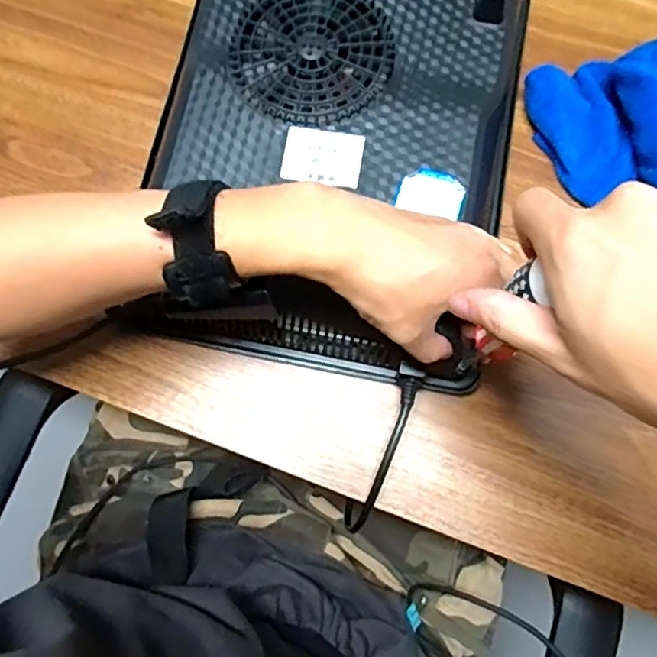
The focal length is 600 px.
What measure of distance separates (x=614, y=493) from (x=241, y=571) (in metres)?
0.299

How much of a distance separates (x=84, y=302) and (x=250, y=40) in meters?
0.254

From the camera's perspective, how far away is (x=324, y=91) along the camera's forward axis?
436 mm

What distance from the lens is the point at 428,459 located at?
1.399ft

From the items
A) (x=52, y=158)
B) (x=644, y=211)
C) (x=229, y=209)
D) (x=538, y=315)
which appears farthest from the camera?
(x=52, y=158)

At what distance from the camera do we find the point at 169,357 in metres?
0.447

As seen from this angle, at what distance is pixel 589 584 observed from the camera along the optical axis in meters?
0.405

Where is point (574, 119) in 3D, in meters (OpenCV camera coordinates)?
(0.191, -0.162, 0.458)

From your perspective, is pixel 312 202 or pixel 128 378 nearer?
pixel 312 202

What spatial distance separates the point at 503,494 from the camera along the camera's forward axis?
1.381 ft

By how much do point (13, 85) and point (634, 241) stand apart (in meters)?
0.516

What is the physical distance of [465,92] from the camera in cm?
44.1

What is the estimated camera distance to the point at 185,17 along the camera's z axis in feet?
1.651

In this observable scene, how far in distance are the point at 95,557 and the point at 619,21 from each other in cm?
66.3

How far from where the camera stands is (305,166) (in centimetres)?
42.3

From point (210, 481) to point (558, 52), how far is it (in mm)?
501

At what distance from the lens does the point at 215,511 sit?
0.550 meters

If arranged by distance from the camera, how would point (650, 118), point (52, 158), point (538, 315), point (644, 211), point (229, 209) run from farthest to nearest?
point (52, 158) → point (650, 118) → point (229, 209) → point (538, 315) → point (644, 211)

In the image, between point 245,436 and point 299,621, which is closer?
point 245,436

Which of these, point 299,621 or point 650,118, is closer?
point 650,118

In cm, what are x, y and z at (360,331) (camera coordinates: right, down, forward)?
(2.1, 0.2, 40.3)

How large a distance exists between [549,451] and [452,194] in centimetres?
19.4

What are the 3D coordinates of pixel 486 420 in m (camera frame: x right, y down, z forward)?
(0.114, 0.066, 0.433)
